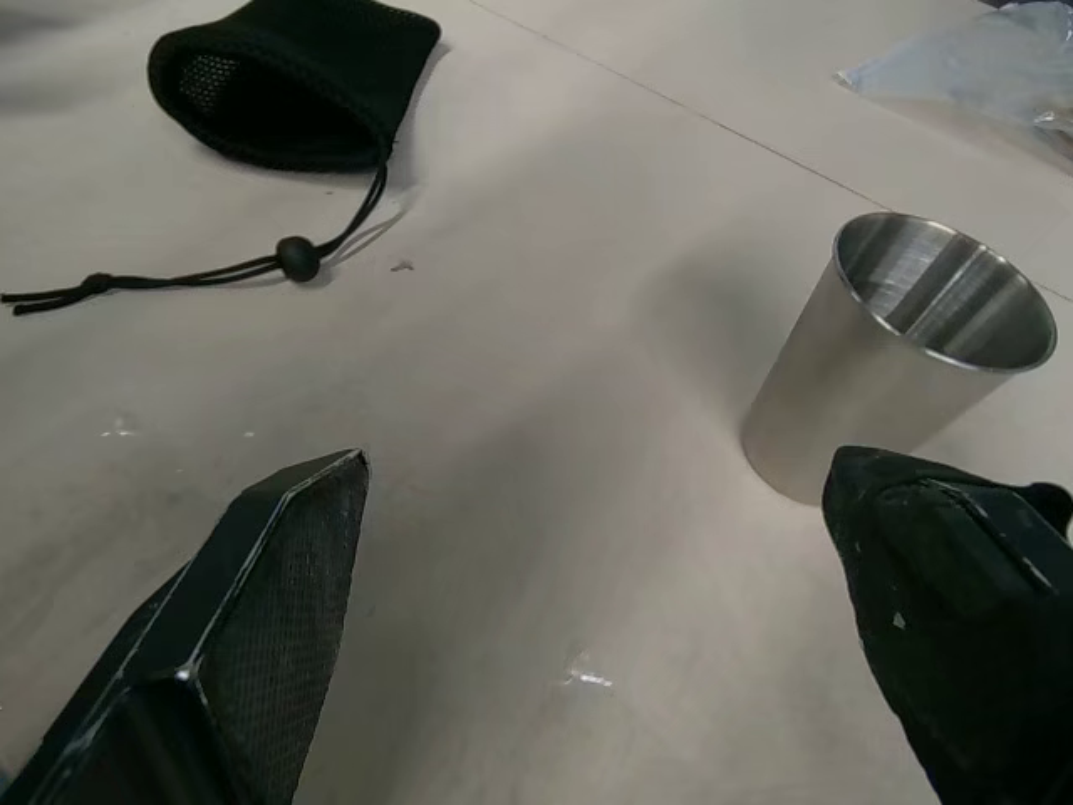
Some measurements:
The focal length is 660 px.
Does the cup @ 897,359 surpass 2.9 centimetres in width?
Yes
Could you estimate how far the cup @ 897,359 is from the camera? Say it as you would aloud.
Seventeen centimetres
